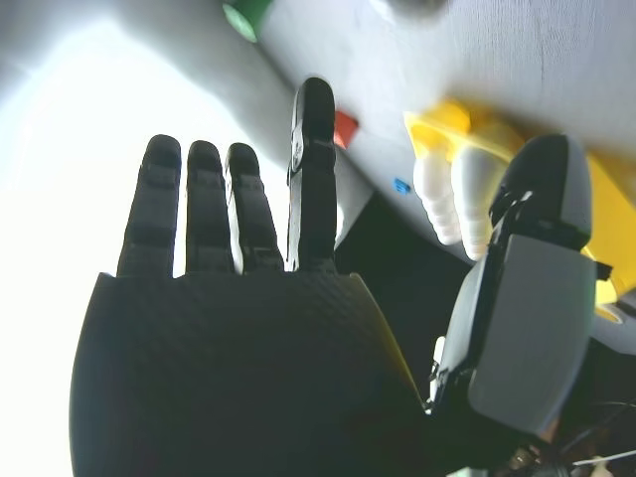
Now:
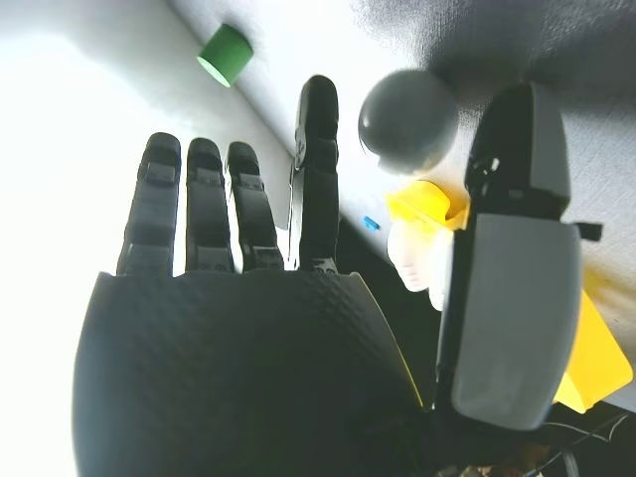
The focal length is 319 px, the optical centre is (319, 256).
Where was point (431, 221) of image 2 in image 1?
[455, 136]
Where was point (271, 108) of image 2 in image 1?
[297, 69]
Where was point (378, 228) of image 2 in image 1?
[408, 190]
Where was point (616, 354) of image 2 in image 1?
out of view
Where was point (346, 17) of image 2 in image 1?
out of view
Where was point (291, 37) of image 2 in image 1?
out of view
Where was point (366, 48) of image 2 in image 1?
out of view
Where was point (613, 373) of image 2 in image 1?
out of view
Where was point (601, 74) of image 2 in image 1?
out of view
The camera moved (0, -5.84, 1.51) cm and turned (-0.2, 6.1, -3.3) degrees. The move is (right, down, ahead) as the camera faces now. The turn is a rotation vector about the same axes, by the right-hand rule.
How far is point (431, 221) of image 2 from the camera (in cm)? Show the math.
In image 1: (455, 136)
Lens distortion: small
Corrected for the turn = (455, 136) rotated by (0.2, -6.1, 3.3) degrees = (423, 146)
Shift in y = 146 - 221 = -75 px
Pixels from centre = 146 - 256 = -110 px
Depth = (focal length × move down - pixels from centre × move ahead) / shift = (319 × (-5.84) - (-110) × 1.51) / (-75) = (-1862.96 - (-166.1)) / (-75) = -1696.86 / (-75) = 22.6 cm
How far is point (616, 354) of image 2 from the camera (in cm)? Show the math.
In image 1: out of view, so can't triangulate
Depth ≈ 17.7 cm
